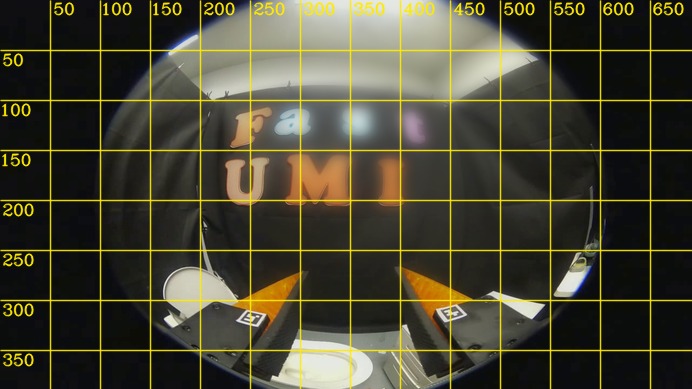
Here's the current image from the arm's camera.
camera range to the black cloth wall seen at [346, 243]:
98.3 centimetres
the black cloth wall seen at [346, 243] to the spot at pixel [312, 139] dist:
74.2 centimetres
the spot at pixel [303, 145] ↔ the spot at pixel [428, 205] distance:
88.1 centimetres
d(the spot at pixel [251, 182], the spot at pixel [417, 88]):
250.3 centimetres
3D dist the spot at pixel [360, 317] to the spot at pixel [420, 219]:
91.0 centimetres
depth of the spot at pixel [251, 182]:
94.6 centimetres
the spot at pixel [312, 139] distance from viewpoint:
100.3 centimetres
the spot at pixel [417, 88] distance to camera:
191.1 centimetres
